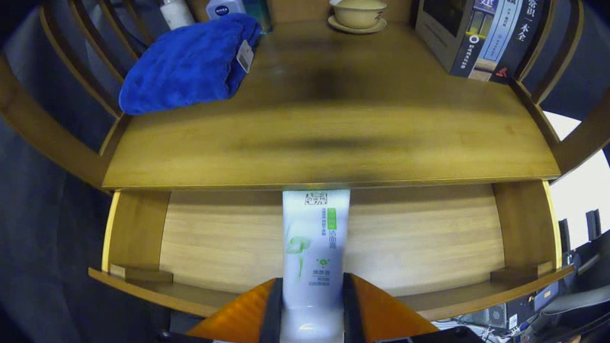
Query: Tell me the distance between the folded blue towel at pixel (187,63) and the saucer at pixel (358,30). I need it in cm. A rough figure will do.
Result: ~26 centimeters
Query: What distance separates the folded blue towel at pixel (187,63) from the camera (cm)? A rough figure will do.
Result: ~25 centimeters
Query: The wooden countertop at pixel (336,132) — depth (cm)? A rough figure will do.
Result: ~22 centimeters
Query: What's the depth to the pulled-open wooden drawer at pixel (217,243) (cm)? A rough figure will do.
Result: ~31 centimeters
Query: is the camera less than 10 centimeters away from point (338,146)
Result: Nope
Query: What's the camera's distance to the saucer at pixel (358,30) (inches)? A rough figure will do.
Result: ~12 inches
